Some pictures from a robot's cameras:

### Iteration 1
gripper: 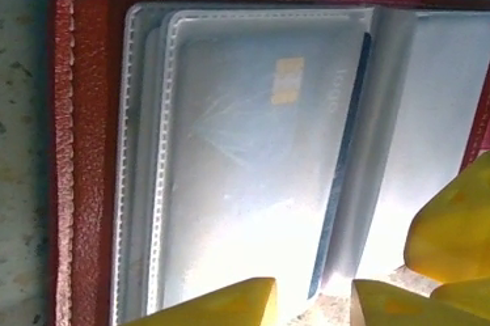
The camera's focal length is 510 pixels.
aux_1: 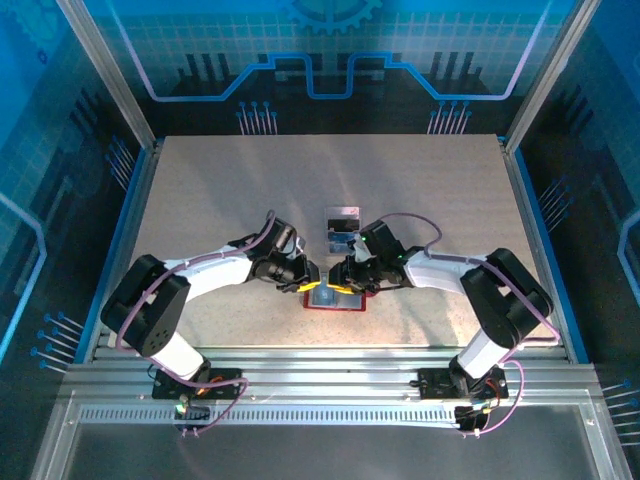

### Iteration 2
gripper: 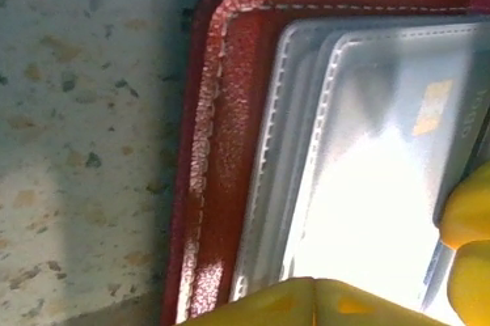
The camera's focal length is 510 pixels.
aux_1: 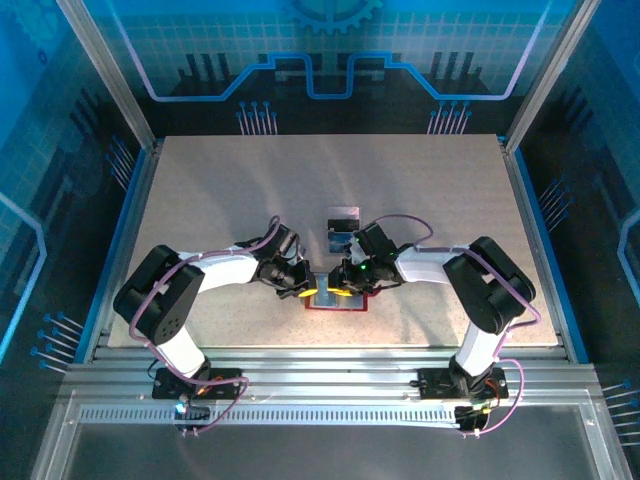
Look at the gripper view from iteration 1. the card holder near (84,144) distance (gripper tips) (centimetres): 5.1
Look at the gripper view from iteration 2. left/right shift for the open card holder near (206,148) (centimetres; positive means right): -1.5
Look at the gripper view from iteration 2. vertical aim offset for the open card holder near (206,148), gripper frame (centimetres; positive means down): -3.6
